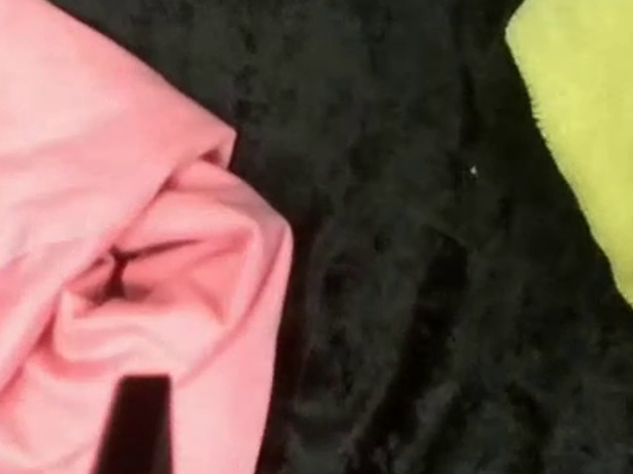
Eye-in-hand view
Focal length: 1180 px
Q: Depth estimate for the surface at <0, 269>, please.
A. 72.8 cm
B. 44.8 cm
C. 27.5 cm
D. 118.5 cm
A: C.
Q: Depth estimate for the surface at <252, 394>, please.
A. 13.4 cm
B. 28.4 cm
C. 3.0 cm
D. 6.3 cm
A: B.
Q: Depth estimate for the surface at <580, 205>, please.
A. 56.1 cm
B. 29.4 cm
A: B.
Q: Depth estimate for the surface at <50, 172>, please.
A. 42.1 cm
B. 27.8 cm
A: B.
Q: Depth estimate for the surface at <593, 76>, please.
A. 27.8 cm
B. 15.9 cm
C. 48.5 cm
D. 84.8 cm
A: A.
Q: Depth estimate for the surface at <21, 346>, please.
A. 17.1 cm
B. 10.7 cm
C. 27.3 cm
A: C.
